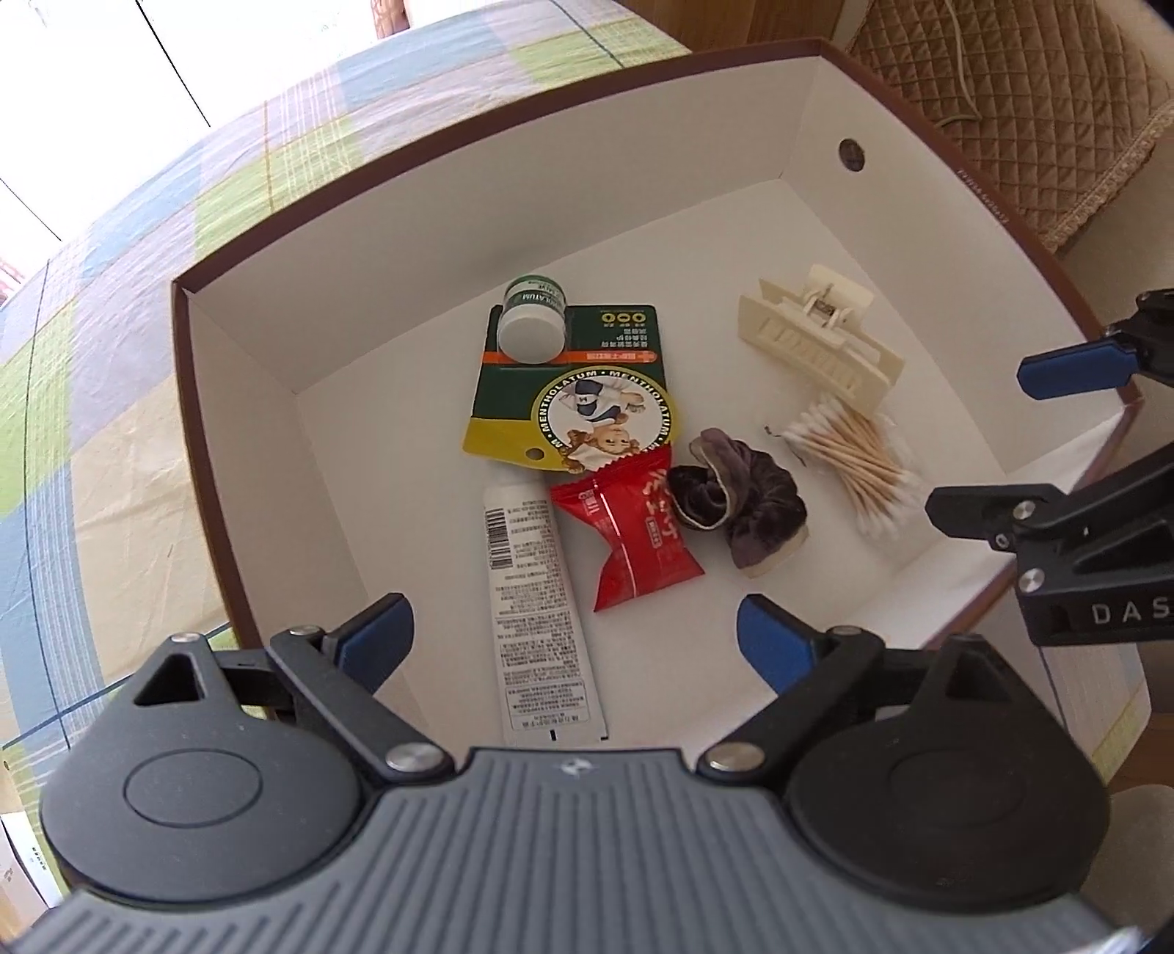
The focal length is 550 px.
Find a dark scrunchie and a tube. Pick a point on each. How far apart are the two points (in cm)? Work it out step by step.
Dark scrunchie: at (742, 507), depth ~ 22.1 cm
Tube: at (540, 617), depth ~ 22.5 cm
Gap in the image plane ~ 9.6 cm
Depth gap = 22.5 - 22.1 = 0.4 cm
Straight-line distance = sqrt(gap in the image plane**2 + depth gap**2) = sqrt(9.6**2 + 0.4**2) = 9.6 cm
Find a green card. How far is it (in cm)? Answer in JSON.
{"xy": [588, 412], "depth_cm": 24.5}
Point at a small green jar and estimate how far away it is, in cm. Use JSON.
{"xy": [533, 331], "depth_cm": 24.9}
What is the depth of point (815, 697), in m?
0.072
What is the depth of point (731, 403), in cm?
26.8
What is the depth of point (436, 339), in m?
0.284
